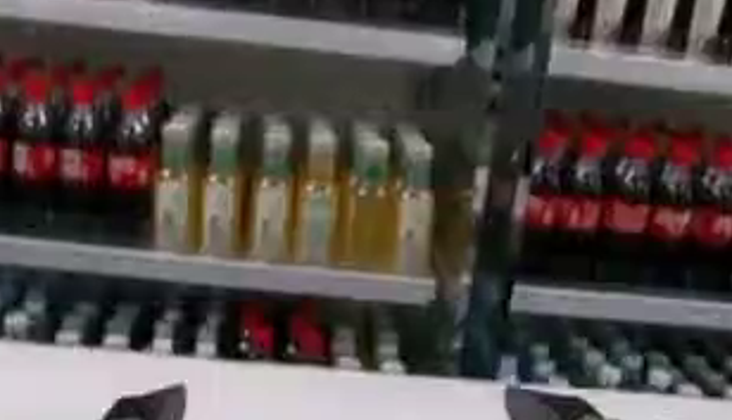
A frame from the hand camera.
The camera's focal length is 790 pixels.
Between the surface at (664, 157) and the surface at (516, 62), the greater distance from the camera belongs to the surface at (664, 157).
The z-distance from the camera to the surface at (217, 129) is 1.2 metres.
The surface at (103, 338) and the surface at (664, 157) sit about 0.9 metres from each other.
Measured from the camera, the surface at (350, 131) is 1.3 metres away.
